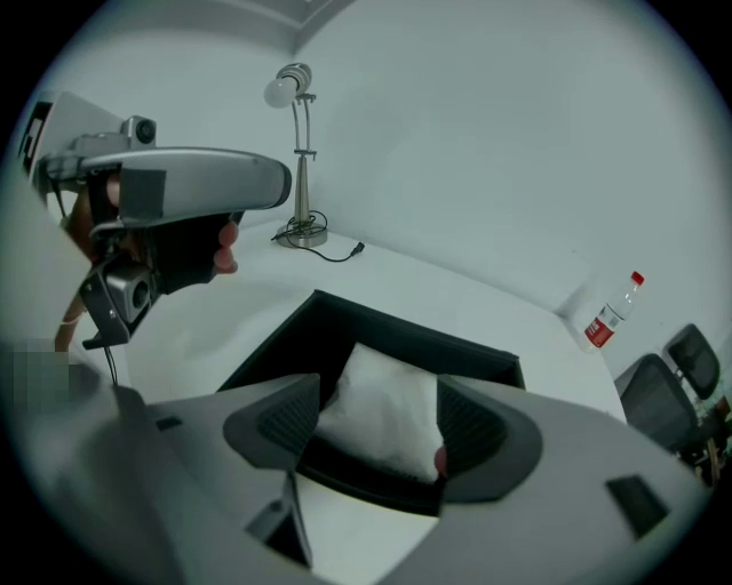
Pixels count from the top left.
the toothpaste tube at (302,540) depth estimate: no toothpaste tube in view
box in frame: yes
